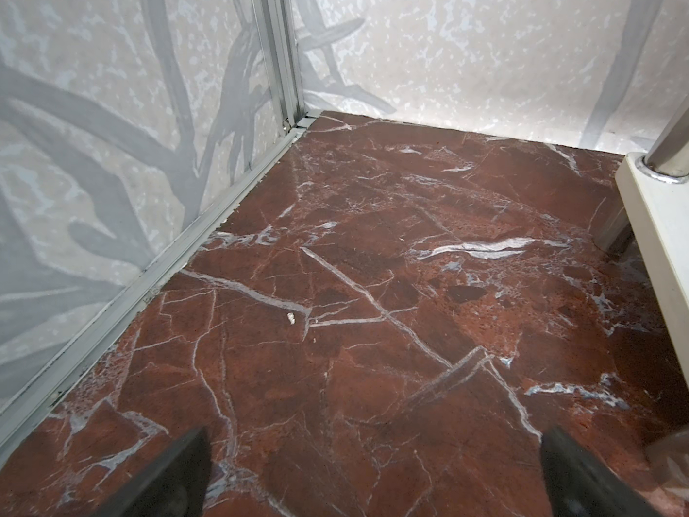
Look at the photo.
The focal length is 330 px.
### Say which is more distant from the camera: point (x=150, y=320) or point (x=386, y=436). Reply in plain English.
Point (x=150, y=320) is deeper.

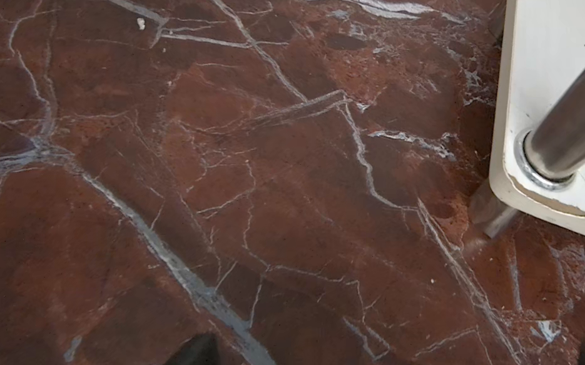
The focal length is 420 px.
### Say which is more distant from the camera: point (x=71, y=324) or point (x=107, y=148). Reply in plain English.
Point (x=107, y=148) is deeper.

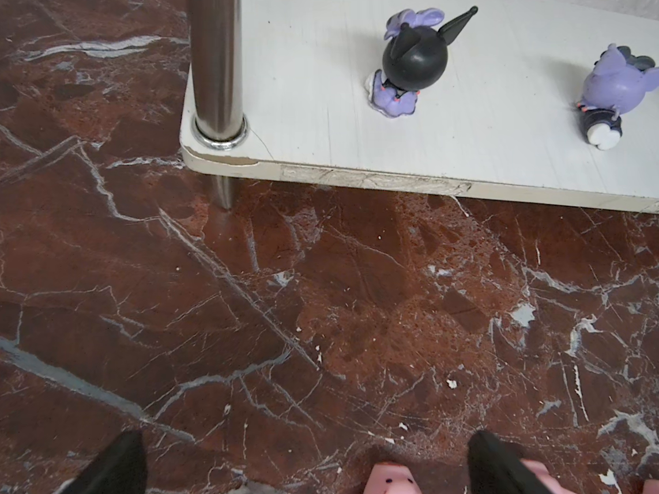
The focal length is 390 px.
### Say which is more distant from the camera: point (x=577, y=199) or point (x=428, y=462). Reply in plain English.
Point (x=577, y=199) is deeper.

